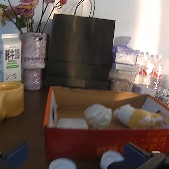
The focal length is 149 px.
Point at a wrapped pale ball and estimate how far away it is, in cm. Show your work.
Pixel: (98, 116)
Opposite edges: (84, 116), (112, 116)
Size in the image = 112 − 84 = 28 px
Real size ≈ 6.5 cm
Depth = focal length × real size / size in the image = 149 × 6.5 / 28 = 34.6 cm
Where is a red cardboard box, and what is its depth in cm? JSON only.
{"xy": [117, 143], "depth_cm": 24.6}
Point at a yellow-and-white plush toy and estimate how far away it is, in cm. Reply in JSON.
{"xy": [139, 118], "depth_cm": 32.9}
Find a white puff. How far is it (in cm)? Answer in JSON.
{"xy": [109, 158], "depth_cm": 23.7}
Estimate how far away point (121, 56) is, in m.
0.549
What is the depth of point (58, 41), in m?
0.543
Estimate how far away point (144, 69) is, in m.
0.670
